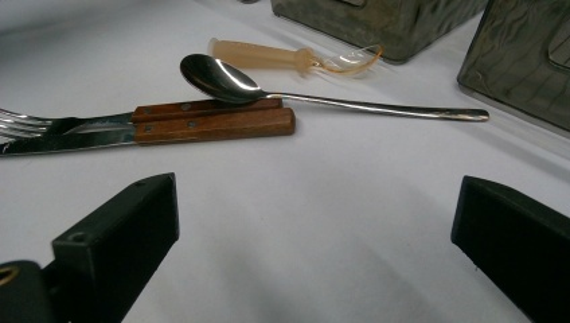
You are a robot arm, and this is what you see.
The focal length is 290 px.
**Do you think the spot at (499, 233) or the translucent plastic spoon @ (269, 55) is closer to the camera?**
It looks like the spot at (499, 233) is nearer.

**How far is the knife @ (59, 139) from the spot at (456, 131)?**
9.5 in or so.

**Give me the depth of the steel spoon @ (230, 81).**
It's 7.0 in away.

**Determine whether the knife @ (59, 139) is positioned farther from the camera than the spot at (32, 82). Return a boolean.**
false

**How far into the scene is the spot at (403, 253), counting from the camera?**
The camera is 4.8 in from the spot at (403, 253).

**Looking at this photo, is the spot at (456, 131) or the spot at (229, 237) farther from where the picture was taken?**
The spot at (456, 131) lies farther out.

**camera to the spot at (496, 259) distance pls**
Roughly 2.8 in.

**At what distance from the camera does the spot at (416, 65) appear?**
That's 8.1 in.

